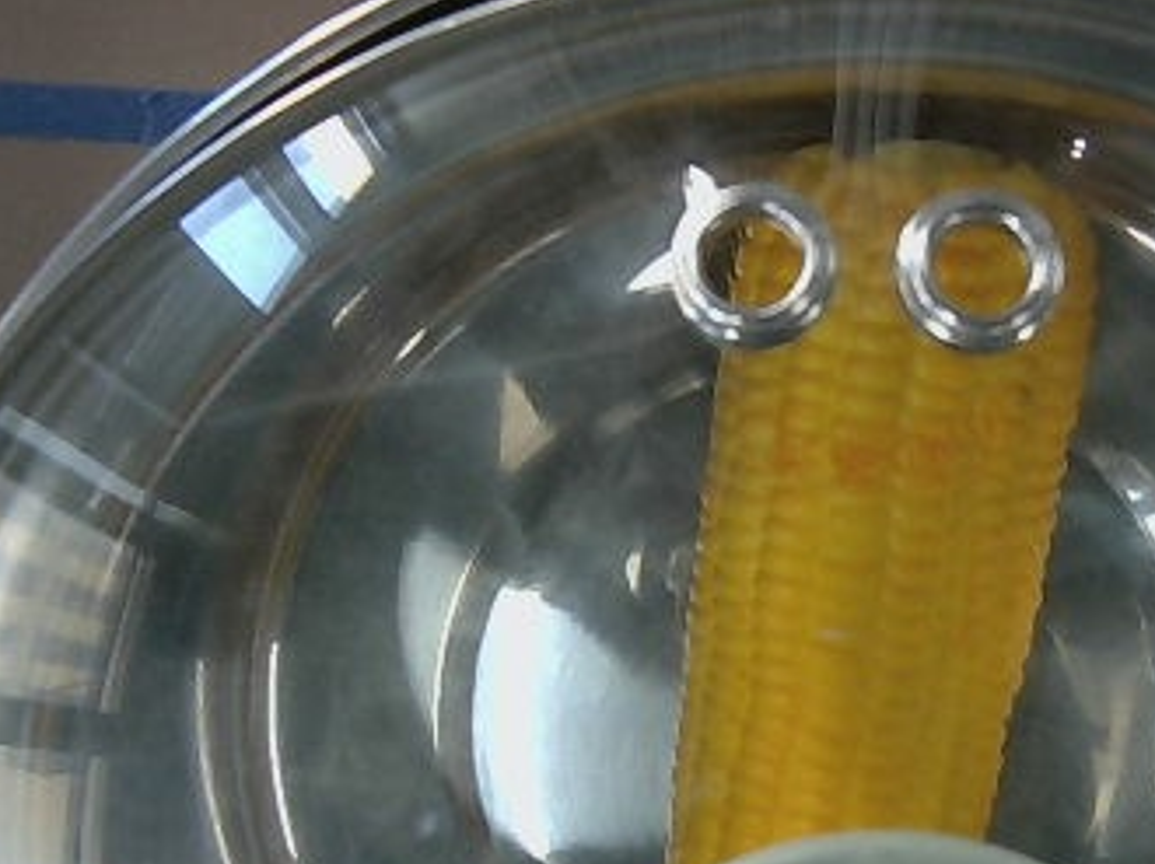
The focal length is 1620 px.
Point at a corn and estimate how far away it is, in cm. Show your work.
Pixel: (880, 466)
Endpoints: (703, 497), (1046, 546)
Size in pixels = √((1046 − 703)² + (546 − 497)²) = 346 px
True size ≈ 4.9 cm
Depth = focal length × true size / size in pixels = 1620 × 4.9 / 346 = 22.9 cm
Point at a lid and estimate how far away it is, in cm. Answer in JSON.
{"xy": [236, 774], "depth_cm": 22.4}
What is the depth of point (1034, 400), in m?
0.218
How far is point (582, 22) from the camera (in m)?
0.168
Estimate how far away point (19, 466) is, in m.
0.174
